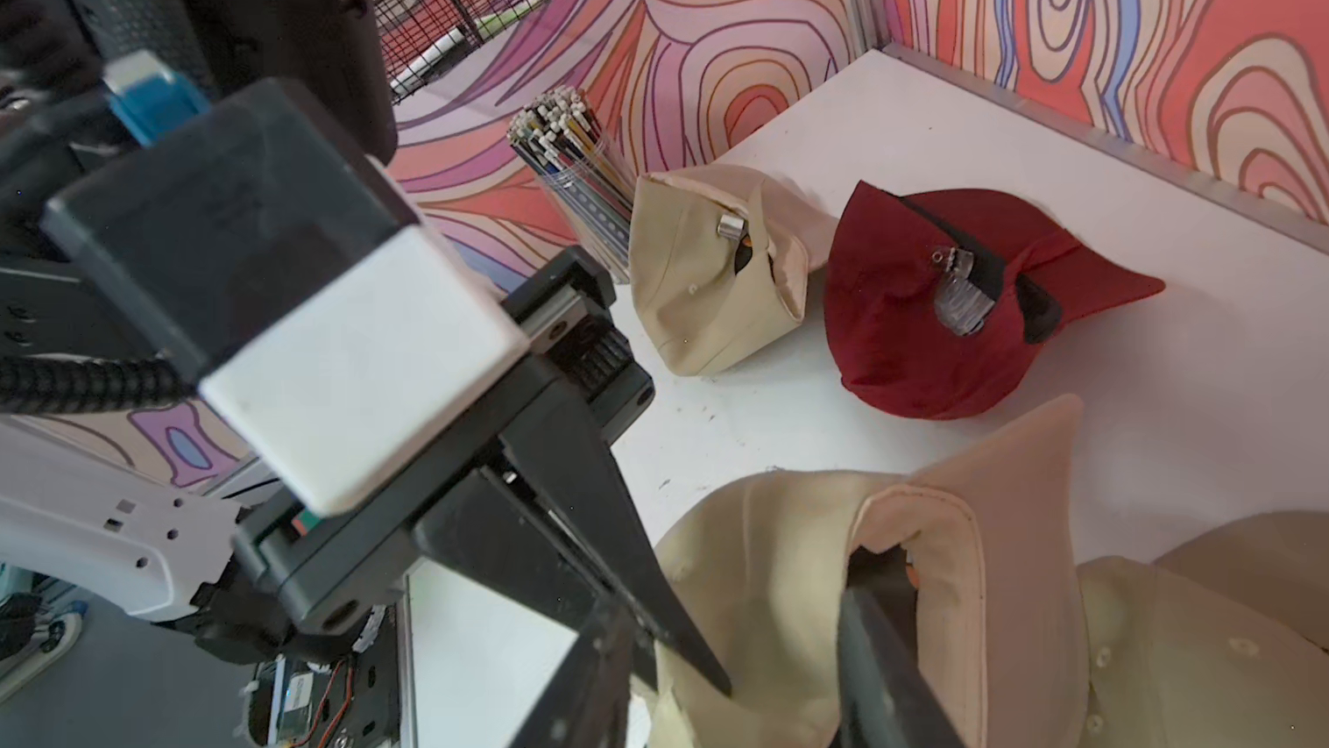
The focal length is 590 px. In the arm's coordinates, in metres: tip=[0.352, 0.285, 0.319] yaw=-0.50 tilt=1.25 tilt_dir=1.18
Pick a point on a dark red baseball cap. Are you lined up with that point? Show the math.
Dark red baseball cap: pixel (945, 260)
Spot straight below the gripper: (820, 707)
Offset right in the image: about 0.087 m
Offset up in the image: about 0.311 m
Image right, in the arm's axes = (cos(yaw), sin(yaw)) = (cos(-0.50), sin(-0.50)) = (0.878, -0.479)
Image up, in the arm's axes = (-sin(yaw), cos(yaw)) = (0.479, 0.878)
Move = offset right * image right + offset up * image up = 0.087 * (0.878, -0.479) + 0.311 * (0.479, 0.878) = (0.225, 0.231) m
Goal = tip + move = (0.352, 0.285) + (0.225, 0.231) = (0.577, 0.516) m
Distance to move = sqrt(0.225^2 + 0.231^2) = 0.322 m
Lined up (within 0.02 m)? 0.322 >= 0.02, so no
